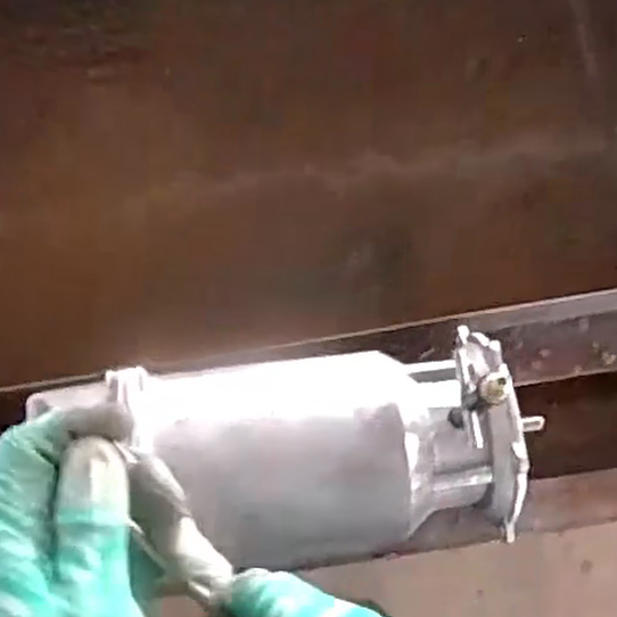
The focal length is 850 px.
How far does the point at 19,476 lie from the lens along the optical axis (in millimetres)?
321

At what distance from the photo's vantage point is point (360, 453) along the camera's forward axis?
0.49 m

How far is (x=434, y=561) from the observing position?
1406 millimetres

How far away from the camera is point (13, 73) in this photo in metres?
0.82

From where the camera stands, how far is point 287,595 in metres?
0.37

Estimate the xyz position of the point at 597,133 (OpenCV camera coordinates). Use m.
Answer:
(0.277, -0.165, 0.834)

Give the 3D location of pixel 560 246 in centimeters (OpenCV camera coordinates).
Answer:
(25.3, -5.9, 86.1)

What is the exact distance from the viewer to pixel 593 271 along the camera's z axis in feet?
2.77

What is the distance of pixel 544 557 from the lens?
1376 millimetres

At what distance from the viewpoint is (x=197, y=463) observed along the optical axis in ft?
1.56

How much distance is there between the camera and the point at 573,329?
641 millimetres

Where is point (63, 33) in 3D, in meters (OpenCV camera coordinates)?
(-0.234, -0.259, 0.827)
